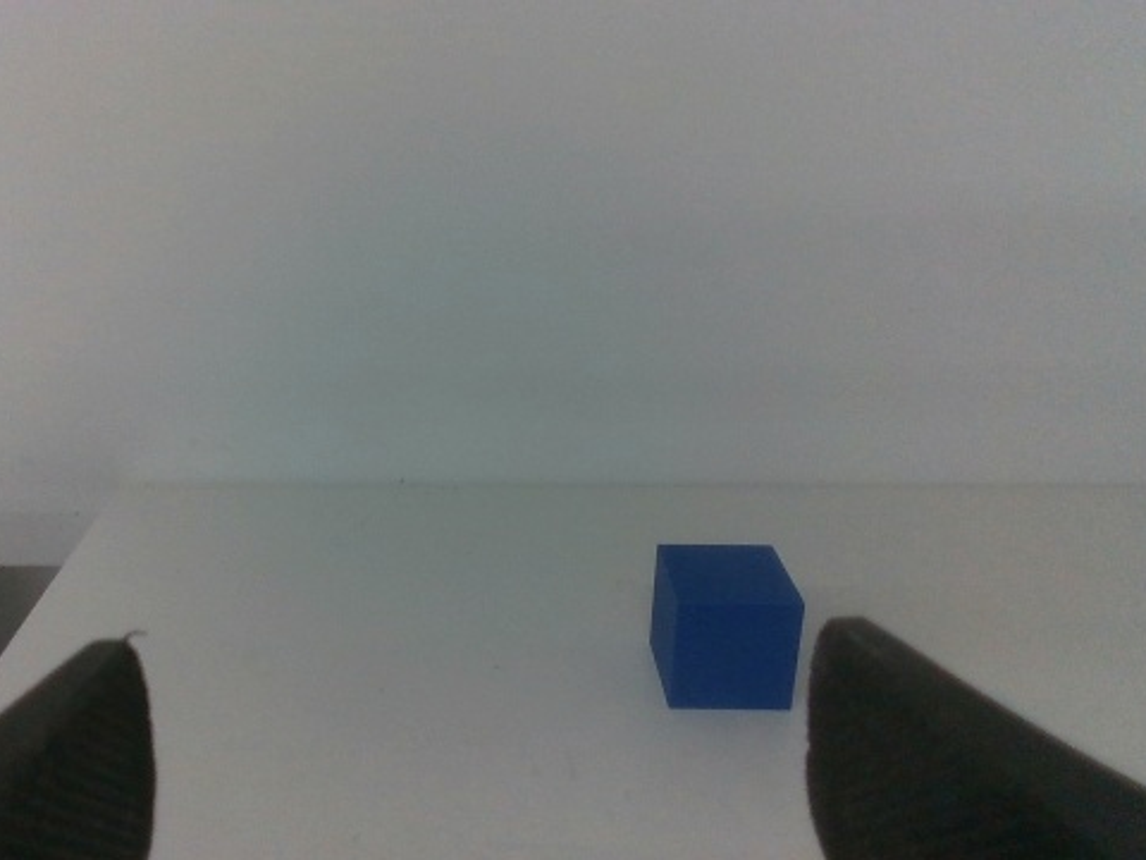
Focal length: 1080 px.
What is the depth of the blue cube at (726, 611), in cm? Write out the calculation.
Actual size ~ 6.9 cm
Edge pixels: (724, 707), (729, 544)
Size in pixels = sqrt((729 - 724)**2 + (707 - 544)**2) = 163 px
Depth = focal length * actual size / size in pixels = 1080 * 6.9 / 163 = 45.7 cm
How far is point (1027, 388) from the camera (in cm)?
63.4
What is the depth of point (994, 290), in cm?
61.2
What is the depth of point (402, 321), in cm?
61.8
